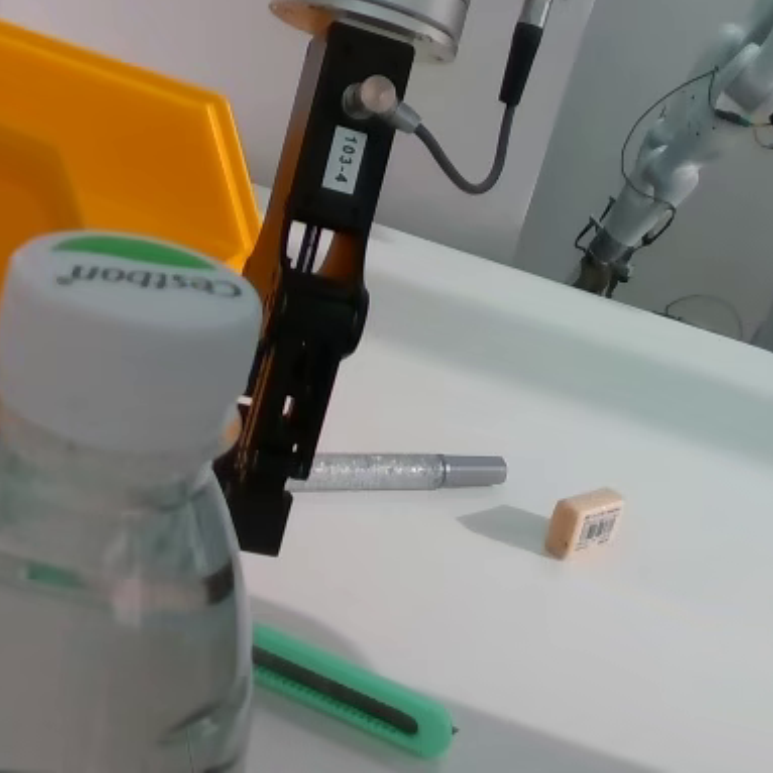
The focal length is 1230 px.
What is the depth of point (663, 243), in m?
2.23
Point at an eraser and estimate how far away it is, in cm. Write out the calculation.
Location: (586, 521)
Edges: (547, 534), (620, 510)
Size in pixels = sqrt((620 - 547)^2 + (534 - 510)^2) = 77 px
Real size: about 3.2 cm
Distance from the camera = focal length * real size / size in pixels = 1230 * 3.2 / 77 = 51.1 cm
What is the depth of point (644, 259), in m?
2.24
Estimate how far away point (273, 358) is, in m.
0.33
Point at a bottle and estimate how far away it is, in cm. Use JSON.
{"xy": [79, 533], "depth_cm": 15.3}
